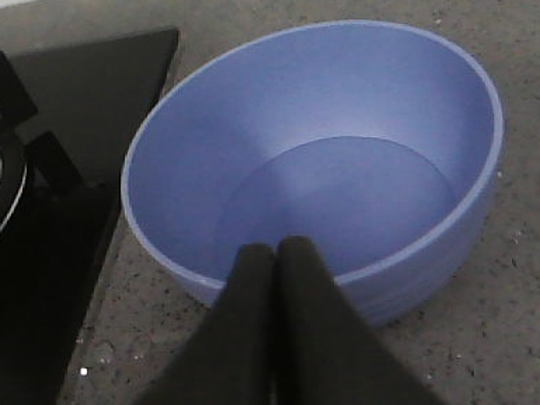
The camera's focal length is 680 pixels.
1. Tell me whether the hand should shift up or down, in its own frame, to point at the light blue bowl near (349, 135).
It's down.
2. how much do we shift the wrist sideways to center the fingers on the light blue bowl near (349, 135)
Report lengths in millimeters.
38 millimeters right or so.
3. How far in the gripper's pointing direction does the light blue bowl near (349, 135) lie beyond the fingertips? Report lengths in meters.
About 0.215 meters, forward only.
